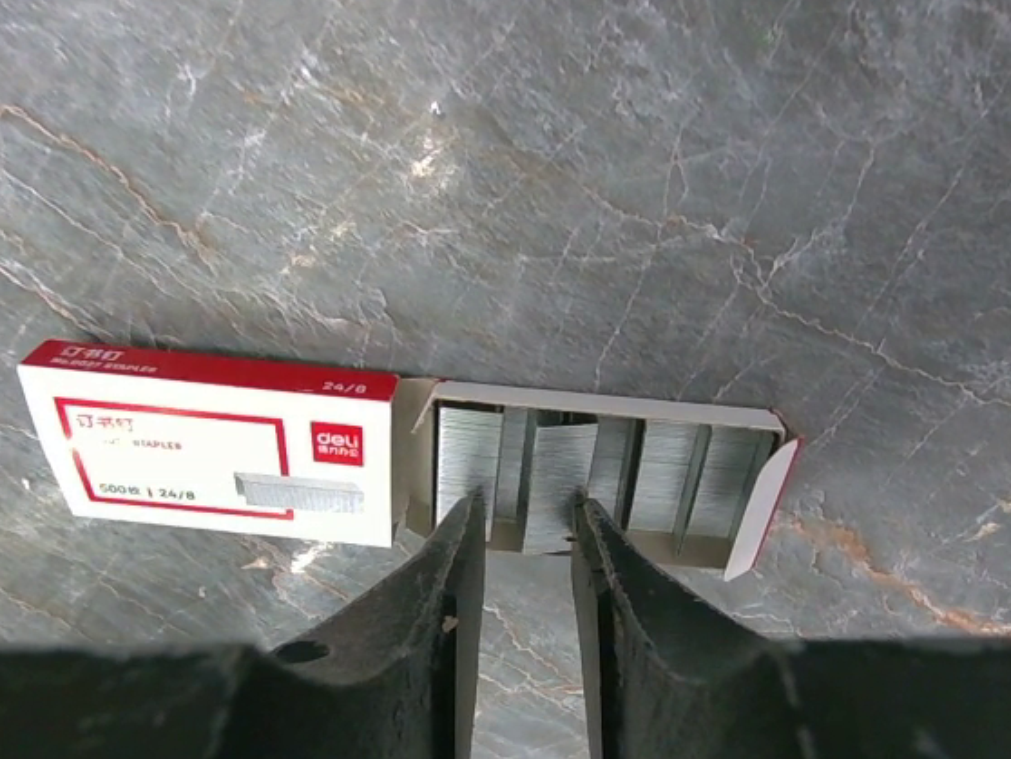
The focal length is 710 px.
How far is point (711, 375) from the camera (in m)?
0.14
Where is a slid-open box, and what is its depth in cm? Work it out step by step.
Pixel: (154, 435)
Edge pixels: (35, 424), (777, 499)
Size in pixels = √((777 - 35)² + (499 - 424)²) = 746 px
Real size ≈ 15.0 cm
Depth = focal length · real size / size in pixels = 710 · 15.0 / 746 = 14.3 cm
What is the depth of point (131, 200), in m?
0.12
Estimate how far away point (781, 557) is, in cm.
16.8
